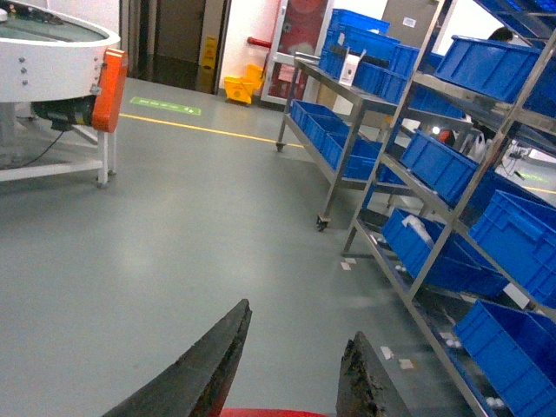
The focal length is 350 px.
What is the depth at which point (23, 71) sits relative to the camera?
141.3cm

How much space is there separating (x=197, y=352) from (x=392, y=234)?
1876 mm

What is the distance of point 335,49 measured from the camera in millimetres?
2640

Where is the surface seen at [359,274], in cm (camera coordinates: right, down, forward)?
(43.7, 33.6, 200.8)

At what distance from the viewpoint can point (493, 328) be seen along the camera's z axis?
124.1cm

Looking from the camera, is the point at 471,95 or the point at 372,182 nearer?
the point at 471,95

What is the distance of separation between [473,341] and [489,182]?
2.029 ft

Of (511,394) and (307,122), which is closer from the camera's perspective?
(511,394)

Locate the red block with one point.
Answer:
(269,413)

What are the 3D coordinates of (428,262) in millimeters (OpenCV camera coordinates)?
(587, 186, 1404)

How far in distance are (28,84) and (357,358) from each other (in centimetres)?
183.5

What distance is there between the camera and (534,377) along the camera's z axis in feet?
3.59

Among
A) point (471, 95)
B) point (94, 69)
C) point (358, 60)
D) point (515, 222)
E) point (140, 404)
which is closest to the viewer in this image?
point (140, 404)

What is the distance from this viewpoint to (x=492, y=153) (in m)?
1.16

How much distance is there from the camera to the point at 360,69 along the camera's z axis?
245.5cm

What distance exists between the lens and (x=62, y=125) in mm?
1848

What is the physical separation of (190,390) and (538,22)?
1.91 m

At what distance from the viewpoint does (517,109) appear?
1094 millimetres
